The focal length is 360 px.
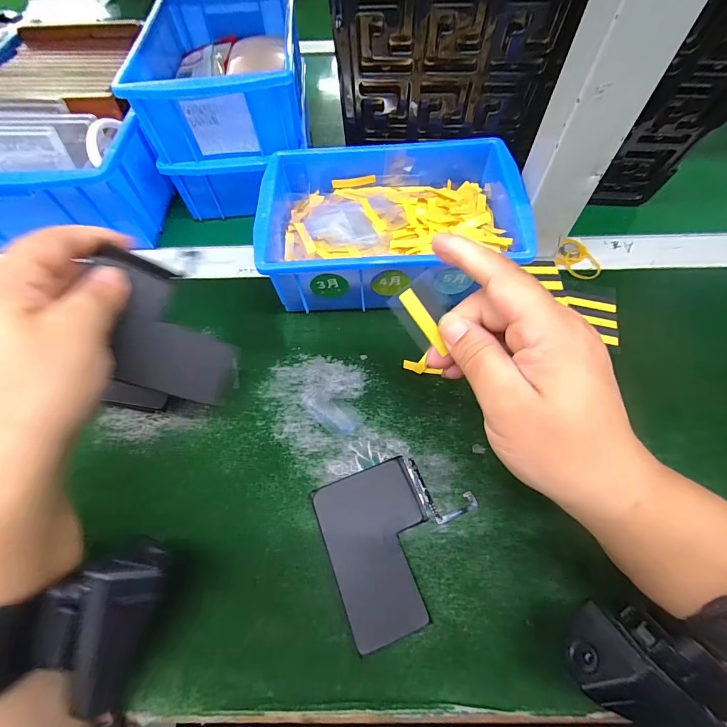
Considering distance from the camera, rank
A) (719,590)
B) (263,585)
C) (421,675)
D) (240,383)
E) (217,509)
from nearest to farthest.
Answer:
(719,590)
(421,675)
(263,585)
(217,509)
(240,383)

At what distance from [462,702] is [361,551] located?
0.085 meters

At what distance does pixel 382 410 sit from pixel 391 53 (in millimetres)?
252

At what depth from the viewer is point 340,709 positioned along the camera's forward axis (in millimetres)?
182

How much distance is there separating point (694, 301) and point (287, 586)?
1.229 ft

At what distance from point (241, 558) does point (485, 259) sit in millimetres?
215

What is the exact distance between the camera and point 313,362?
284 millimetres

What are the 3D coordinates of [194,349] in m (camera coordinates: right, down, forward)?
(-0.108, -0.009, 0.232)

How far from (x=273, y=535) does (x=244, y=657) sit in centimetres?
6.0

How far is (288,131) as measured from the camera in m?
0.302

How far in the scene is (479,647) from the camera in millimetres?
193

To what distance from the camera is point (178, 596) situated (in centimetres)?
20.9

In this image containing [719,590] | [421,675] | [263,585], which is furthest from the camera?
[263,585]

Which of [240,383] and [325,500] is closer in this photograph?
[325,500]

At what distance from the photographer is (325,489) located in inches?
9.07

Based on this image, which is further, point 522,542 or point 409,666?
point 522,542

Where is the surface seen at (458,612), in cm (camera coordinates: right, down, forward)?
(5.3, 13.8, 20.1)

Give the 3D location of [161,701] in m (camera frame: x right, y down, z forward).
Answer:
(-0.105, 0.175, 0.187)

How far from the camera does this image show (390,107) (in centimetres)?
29.2

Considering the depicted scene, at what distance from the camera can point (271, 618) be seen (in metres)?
0.203

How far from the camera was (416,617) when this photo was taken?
19.7 centimetres

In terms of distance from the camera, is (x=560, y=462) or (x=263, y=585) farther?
(x=263, y=585)

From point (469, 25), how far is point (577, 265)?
199 mm
